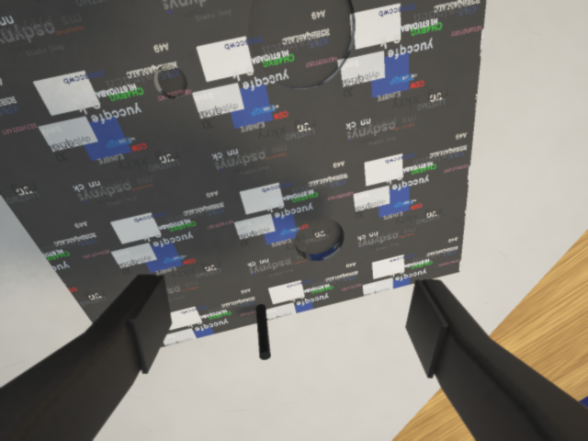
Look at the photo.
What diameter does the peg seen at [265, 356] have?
0.5 cm
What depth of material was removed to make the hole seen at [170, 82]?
0.5 cm
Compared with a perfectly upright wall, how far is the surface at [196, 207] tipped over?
90°
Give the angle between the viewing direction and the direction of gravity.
30°
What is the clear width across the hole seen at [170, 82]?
1.1 cm
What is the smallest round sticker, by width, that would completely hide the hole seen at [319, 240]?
2.3 cm
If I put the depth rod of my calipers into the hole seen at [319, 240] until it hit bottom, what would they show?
0.6 cm
